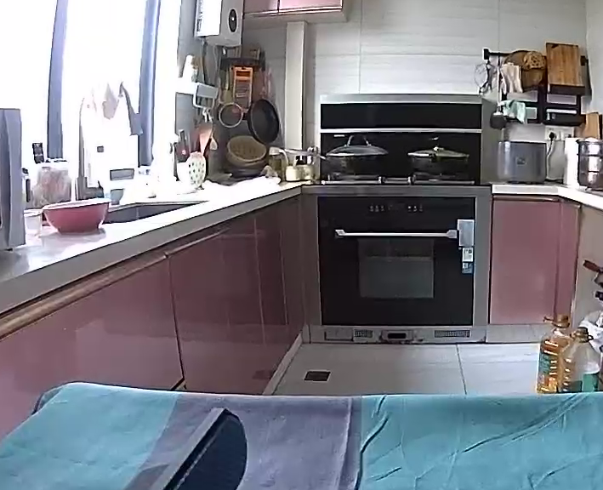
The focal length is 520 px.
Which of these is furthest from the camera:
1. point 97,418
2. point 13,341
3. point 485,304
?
point 485,304

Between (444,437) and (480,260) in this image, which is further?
(480,260)

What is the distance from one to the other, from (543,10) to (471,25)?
1.456 feet

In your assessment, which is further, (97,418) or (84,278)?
(84,278)

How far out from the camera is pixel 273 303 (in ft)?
7.118

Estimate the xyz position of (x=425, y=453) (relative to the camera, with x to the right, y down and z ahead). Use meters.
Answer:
(0.089, 0.160, 0.370)

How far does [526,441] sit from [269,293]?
1.748 m

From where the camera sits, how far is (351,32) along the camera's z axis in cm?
289.8

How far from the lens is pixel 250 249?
1.881 m

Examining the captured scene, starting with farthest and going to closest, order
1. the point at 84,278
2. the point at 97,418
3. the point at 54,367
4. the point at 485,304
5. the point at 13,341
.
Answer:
the point at 485,304 > the point at 84,278 > the point at 54,367 > the point at 13,341 > the point at 97,418

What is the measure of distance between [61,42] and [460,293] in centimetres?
209.9

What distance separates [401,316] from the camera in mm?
2555

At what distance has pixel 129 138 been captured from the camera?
1525 mm

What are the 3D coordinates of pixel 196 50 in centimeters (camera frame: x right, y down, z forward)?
(-57.5, -96.3, 251.0)

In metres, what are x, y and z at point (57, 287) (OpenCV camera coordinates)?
(-0.400, 0.061, 0.779)

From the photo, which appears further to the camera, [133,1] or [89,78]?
[133,1]

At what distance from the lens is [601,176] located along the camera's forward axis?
194.9 centimetres

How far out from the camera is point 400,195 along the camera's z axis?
2438 mm

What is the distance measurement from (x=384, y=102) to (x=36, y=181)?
1954 mm

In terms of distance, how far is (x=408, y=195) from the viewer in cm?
242.7

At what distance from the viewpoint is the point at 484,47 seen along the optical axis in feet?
8.990

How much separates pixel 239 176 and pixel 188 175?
516mm

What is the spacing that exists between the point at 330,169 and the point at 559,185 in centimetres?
119.0
